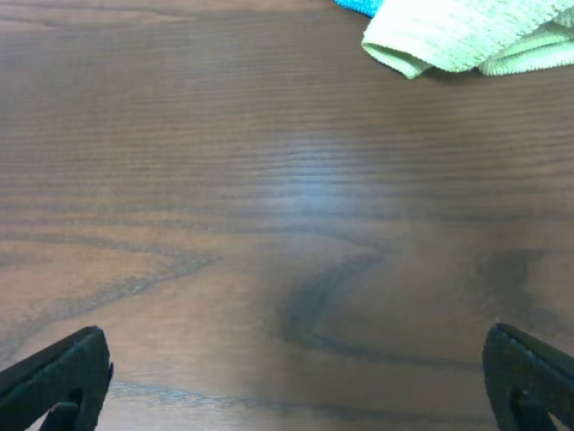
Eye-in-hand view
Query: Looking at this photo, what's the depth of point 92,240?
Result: About 20.5 centimeters.
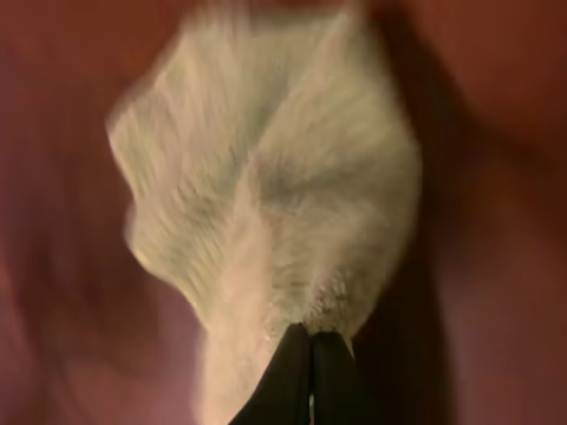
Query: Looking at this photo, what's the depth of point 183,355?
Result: About 24.7 centimeters.
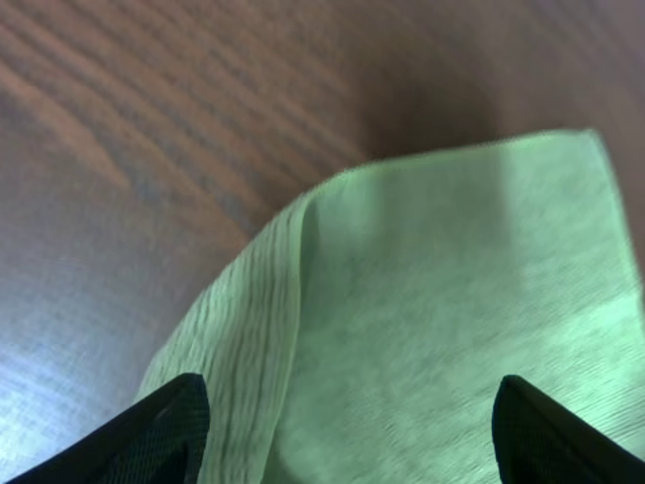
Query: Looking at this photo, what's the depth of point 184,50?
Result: About 18.2 centimeters.
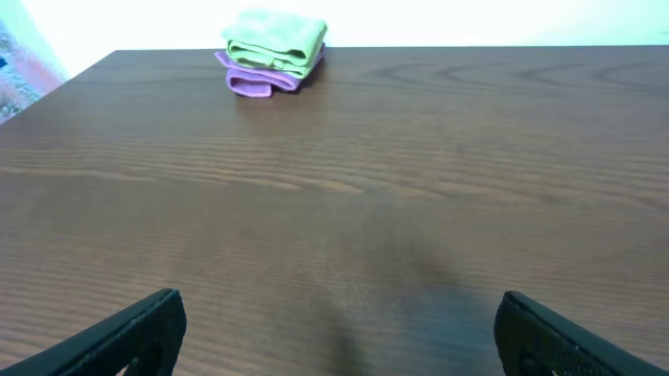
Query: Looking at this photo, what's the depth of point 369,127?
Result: About 40.1 centimeters.
